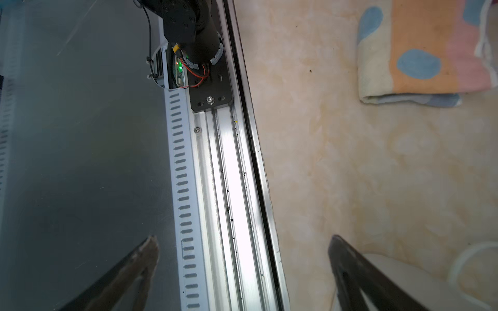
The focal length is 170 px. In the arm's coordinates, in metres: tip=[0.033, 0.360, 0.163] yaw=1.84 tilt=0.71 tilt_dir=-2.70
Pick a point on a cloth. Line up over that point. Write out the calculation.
Cloth: at (424, 49)
Spot straight below the gripper: (260, 215)
Gap right in the image ≈ 0.204 m
Gap up in the image ≈ 0.188 m
Image right, in the arm's axes = (cos(yaw), sin(yaw)) = (cos(1.84), sin(1.84)) = (-0.266, 0.964)
Image up, in the arm's axes = (-sin(yaw), cos(yaw)) = (-0.964, -0.266)
Move = gap right * image right + gap up * image up = 0.204 * (-0.266, 0.964) + 0.188 * (-0.964, -0.266) = (-0.235, 0.147) m
Target = tip + move = (0.033, 0.360) + (-0.235, 0.147) = (-0.202, 0.507) m
Distance to move = sqrt((-0.235)^2 + 0.147^2) = 0.277 m
Already lined up (within 0.02 m)? 0.277 >= 0.02, so no
